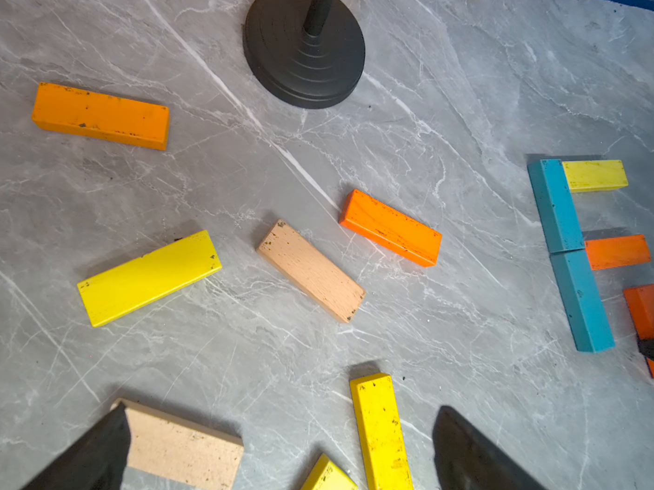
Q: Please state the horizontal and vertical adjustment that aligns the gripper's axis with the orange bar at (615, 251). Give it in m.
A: The sideways and vertical offset from the gripper's axis to the orange bar at (615, 251) is 0.34 m to the right and 0.06 m down.
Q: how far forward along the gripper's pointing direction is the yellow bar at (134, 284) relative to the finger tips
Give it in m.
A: 0.11 m forward.
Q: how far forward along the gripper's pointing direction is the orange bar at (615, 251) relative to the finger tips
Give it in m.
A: 0.22 m forward.
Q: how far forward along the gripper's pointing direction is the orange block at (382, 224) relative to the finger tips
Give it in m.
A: 0.18 m forward.
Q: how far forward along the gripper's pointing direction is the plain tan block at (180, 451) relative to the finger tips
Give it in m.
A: 0.06 m forward.
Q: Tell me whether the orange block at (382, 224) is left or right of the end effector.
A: I'd say right.
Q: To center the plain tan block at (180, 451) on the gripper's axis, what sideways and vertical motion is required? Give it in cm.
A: The alignment correction needed for the plain tan block at (180, 451) in gripper coordinates is 7 cm to the left and 11 cm down.
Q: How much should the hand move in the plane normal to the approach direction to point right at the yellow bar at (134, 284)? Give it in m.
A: To line the gripper up with the yellow bar at (134, 284) in its own frame, it should move 0.10 m to the left and 0.03 m down.
